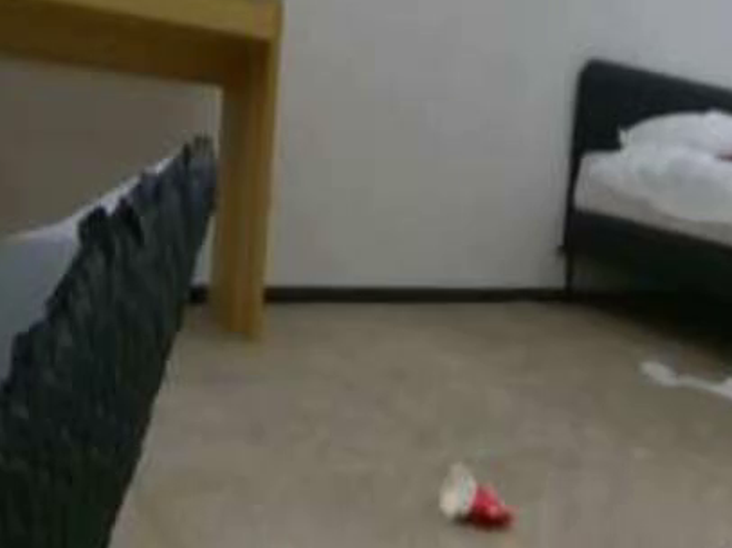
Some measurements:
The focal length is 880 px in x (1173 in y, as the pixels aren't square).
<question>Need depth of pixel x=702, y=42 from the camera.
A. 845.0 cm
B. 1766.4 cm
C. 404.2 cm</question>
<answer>C</answer>
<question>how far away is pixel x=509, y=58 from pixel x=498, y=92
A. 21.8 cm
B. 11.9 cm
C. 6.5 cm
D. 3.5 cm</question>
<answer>B</answer>
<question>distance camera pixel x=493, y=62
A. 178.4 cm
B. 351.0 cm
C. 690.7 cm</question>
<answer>B</answer>
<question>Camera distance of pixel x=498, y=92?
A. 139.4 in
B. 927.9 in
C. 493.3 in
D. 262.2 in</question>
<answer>A</answer>
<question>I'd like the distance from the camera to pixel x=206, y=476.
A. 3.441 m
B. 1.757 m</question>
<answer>B</answer>
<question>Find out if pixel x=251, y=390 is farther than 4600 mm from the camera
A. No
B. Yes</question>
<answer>A</answer>
